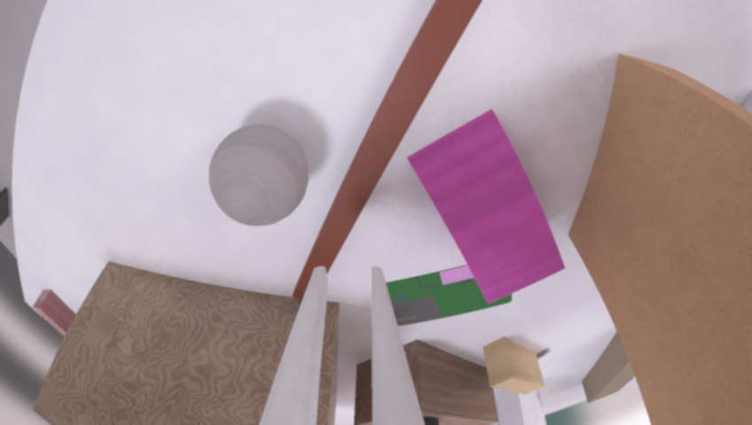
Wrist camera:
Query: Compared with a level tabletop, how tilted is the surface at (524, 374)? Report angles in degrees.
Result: 89
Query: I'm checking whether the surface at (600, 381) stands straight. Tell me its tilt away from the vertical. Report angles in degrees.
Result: 0
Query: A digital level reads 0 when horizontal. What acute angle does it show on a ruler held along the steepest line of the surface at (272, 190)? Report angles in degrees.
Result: 37
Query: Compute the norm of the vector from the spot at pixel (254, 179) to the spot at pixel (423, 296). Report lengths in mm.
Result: 137
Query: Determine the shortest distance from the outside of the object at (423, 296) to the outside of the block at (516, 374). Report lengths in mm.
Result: 57
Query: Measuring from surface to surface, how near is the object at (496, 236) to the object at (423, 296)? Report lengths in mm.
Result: 8
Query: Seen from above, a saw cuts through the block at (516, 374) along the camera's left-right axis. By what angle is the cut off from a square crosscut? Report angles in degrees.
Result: 50
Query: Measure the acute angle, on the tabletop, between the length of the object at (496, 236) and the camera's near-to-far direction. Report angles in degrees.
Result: 37
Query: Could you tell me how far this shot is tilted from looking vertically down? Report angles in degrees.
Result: 39
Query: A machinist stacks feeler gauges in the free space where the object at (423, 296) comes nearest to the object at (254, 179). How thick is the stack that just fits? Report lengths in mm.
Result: 84
